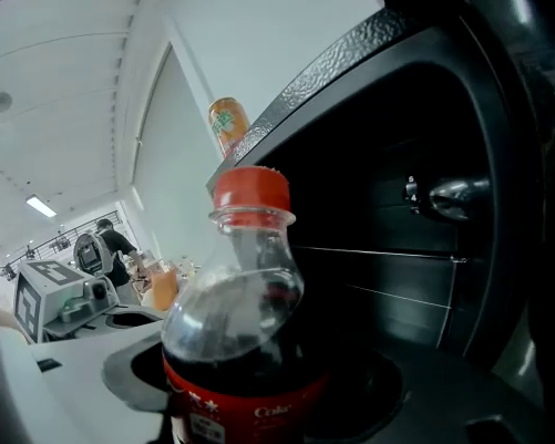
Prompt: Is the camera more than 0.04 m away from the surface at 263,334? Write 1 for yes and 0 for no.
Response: 1

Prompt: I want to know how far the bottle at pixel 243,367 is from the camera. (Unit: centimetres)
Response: 5.1 cm

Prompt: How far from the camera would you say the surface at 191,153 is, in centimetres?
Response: 123.4 cm

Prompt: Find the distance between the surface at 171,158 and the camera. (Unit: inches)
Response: 56.7 in

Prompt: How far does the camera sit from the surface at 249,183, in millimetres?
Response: 77 mm

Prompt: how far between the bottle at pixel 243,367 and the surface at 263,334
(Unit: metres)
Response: 0.016 m

